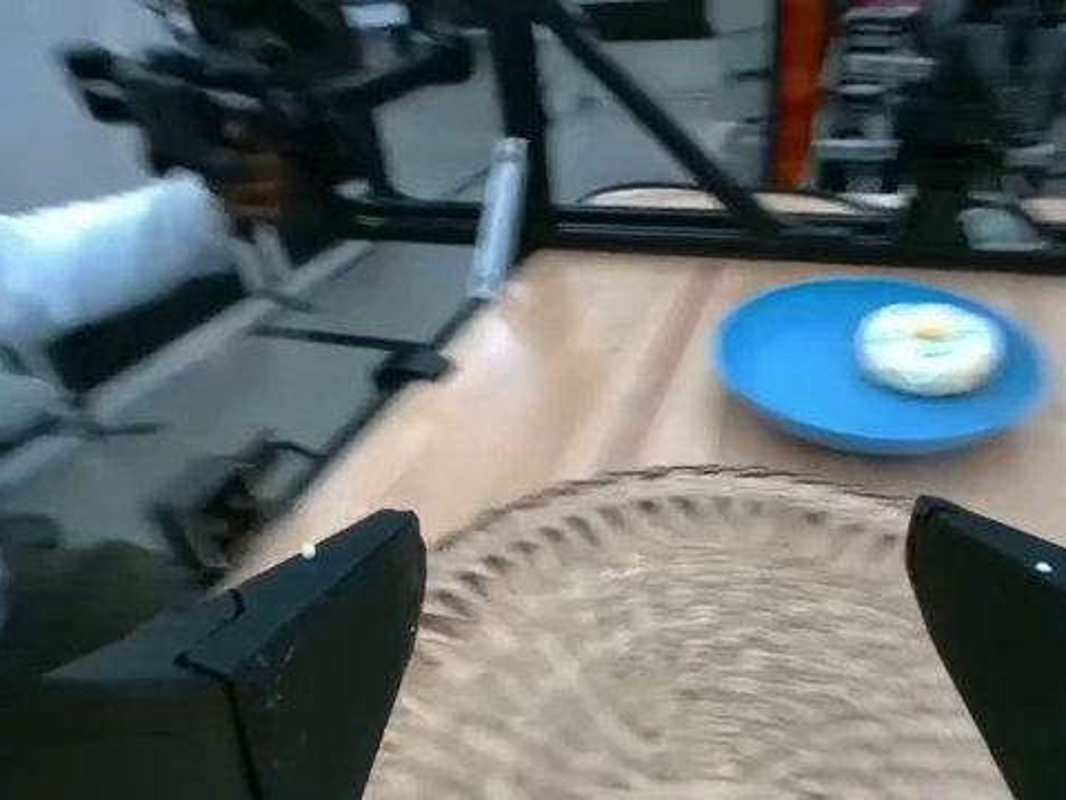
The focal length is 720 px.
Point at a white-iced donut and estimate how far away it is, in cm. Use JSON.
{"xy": [931, 345], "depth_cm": 43.0}
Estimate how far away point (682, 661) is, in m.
0.299
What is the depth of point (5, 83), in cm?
185.9
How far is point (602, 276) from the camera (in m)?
0.638
